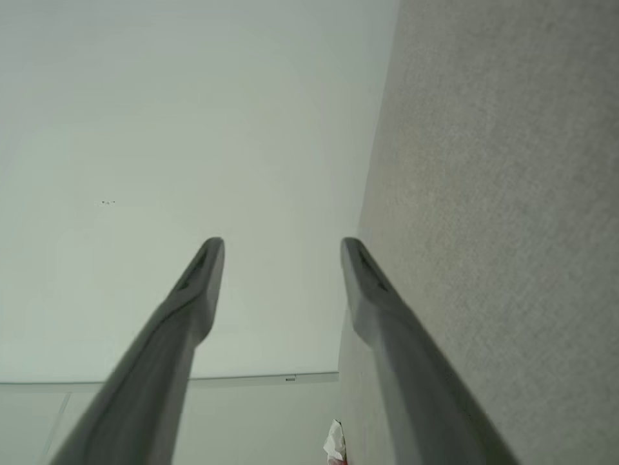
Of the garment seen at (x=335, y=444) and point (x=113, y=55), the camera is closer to point (x=113, y=55).
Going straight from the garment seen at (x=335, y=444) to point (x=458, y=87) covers 0.697 metres.
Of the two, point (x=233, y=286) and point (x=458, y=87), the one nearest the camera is point (x=458, y=87).
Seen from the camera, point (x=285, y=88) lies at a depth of 0.551 metres.
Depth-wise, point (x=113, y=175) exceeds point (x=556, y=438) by 0.455 metres.
